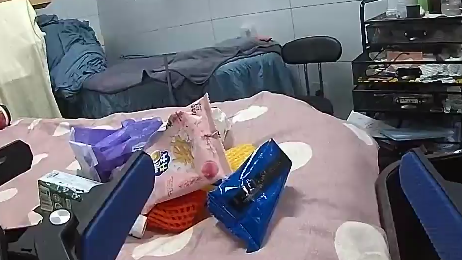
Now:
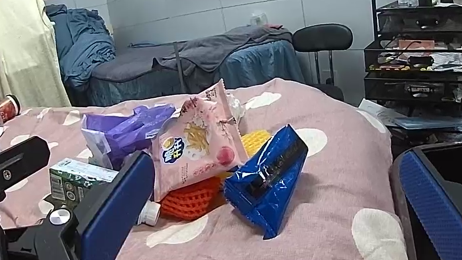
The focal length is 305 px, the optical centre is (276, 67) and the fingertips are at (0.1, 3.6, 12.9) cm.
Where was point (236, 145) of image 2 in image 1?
[220, 159]
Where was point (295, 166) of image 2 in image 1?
[278, 180]
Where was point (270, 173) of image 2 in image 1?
[252, 187]
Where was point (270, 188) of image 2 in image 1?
[253, 202]
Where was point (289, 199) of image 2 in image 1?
[272, 213]
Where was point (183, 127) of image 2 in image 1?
[168, 141]
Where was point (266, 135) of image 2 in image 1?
[250, 148]
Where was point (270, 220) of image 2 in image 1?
[253, 234]
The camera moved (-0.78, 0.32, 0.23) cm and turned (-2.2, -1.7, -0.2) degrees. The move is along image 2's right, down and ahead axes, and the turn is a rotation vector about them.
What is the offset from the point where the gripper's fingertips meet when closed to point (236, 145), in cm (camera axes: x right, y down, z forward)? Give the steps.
Match in image 1: (220, 159)
Lens distortion: small
Corrected for the turn = (220, 159) rotated by (2.2, 1.7, 0.2) degrees = (230, 146)
Parallax in x = 230 - 236 = -6 px, too small to triangulate
Estimated depth ≈ 29.6 cm
Right of the camera ≈ -4.0 cm
Down from the camera ≈ 7.8 cm
From the fingertips = (right, down, depth) - fingertips = (-4.0, 7.8, 29.6) - (0.1, 3.6, 12.9) = (-4.1, 4.2, 16.7) cm
If I closed now, would that point be between the fingertips? no
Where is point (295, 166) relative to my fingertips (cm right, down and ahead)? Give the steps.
Match in image 1: (278, 180)
Lens distortion: small
Corrected for the turn = (278, 180) rotated by (2.2, 1.7, 0.2) degrees = (287, 167)
Parallax in x = 287 - 295 = -8 px, too small to triangulate
Estimated depth ≈ 26.1 cm
Right of the camera ≈ 1.7 cm
Down from the camera ≈ 8.8 cm
From the fingertips = (right, down, depth) - fingertips = (1.7, 8.8, 26.1) - (0.1, 3.6, 12.9) = (1.6, 5.2, 13.2) cm
If I closed now, would that point be between the fingertips? no
